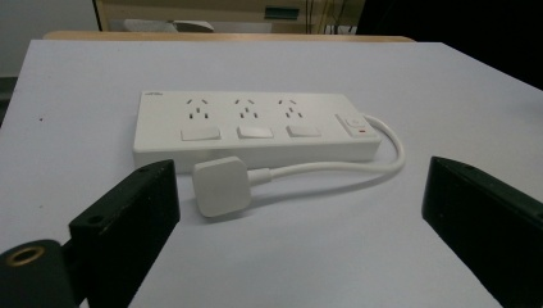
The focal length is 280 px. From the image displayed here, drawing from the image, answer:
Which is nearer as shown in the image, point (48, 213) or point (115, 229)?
point (115, 229)

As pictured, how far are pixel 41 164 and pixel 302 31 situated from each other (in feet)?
5.589

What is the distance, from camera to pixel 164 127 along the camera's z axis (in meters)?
0.221

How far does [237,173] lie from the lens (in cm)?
18.5

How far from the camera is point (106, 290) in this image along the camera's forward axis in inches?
2.45

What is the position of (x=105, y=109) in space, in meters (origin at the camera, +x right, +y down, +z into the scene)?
(-0.159, -0.043, 0.264)

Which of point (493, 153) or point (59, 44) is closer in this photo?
point (493, 153)

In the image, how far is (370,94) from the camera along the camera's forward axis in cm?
38.6

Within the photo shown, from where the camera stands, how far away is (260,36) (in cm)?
54.1

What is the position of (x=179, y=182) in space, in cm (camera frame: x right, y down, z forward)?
(-7.0, 2.2, 21.3)

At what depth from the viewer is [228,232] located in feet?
0.614

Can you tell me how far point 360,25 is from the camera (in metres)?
1.535

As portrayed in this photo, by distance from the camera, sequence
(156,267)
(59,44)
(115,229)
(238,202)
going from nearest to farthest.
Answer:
(115,229)
(156,267)
(238,202)
(59,44)

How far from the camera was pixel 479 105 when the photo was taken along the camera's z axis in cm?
42.2

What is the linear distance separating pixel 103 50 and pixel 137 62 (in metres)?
0.054

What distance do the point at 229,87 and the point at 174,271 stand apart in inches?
8.96
